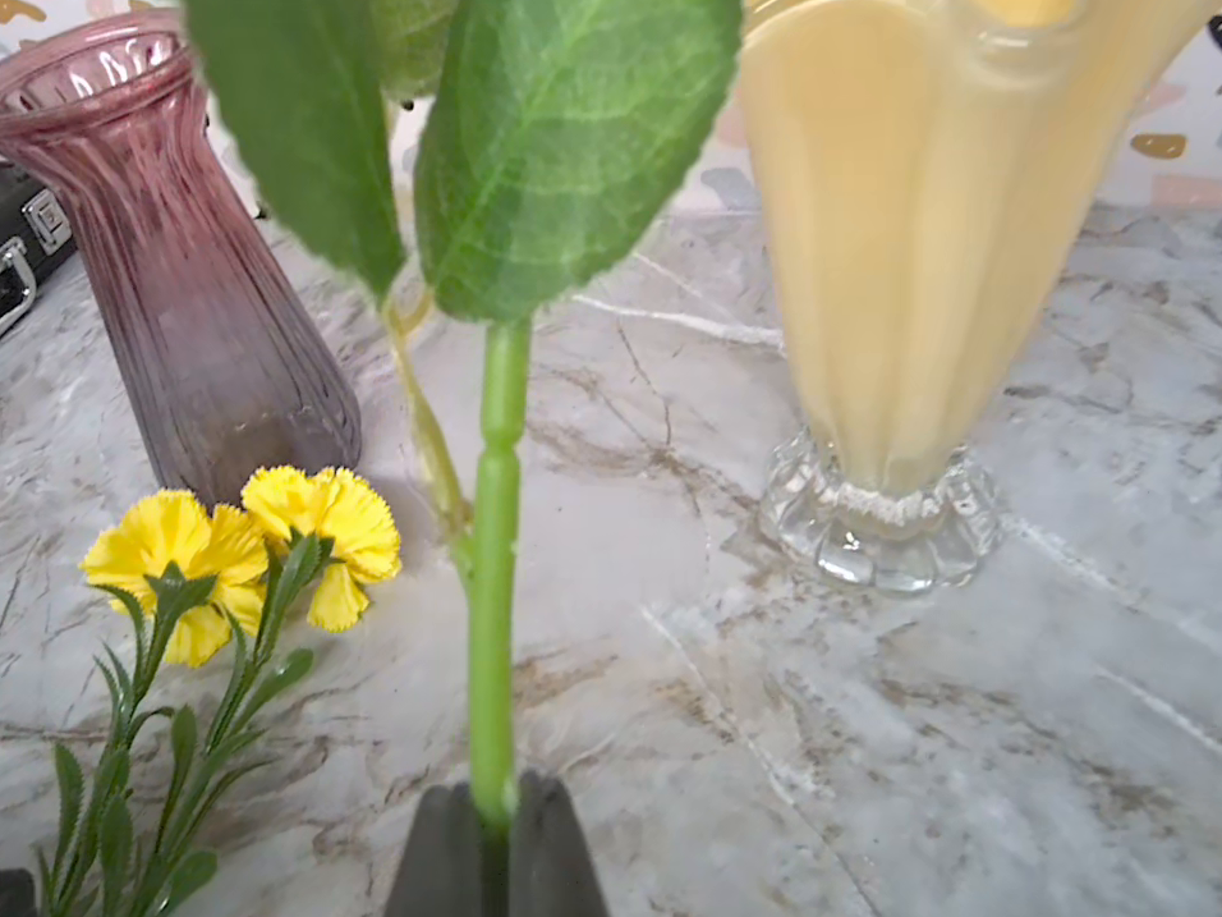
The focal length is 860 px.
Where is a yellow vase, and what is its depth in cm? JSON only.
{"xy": [946, 74], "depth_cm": 19.6}
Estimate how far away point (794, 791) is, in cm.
29.0
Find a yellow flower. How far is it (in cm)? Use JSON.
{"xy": [162, 532], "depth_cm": 35.9}
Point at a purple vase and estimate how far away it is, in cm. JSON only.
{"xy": [95, 106], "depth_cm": 29.7}
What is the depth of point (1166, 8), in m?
0.20
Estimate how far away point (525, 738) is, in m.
0.32
